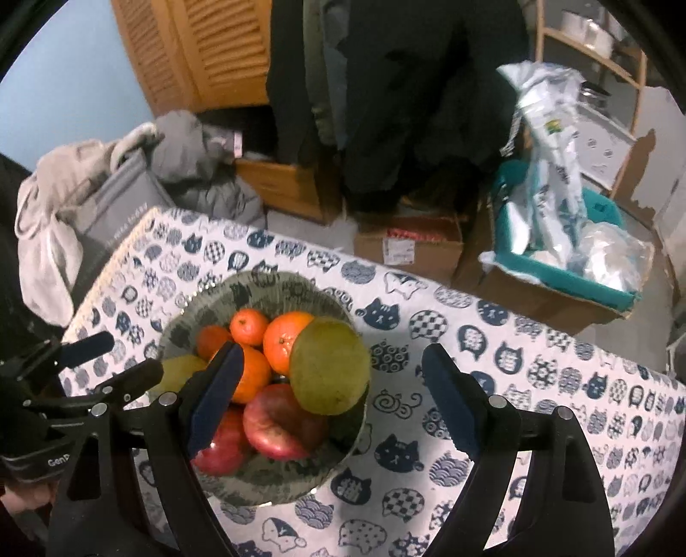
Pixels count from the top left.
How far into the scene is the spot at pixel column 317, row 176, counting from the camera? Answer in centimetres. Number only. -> 70.2
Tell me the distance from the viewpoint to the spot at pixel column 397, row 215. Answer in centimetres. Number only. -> 68.6
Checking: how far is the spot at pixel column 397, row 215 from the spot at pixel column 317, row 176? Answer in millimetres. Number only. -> 247
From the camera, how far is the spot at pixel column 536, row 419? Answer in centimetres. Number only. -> 6.0
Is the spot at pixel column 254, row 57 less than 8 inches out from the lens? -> No
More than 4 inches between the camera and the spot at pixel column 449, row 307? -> Yes
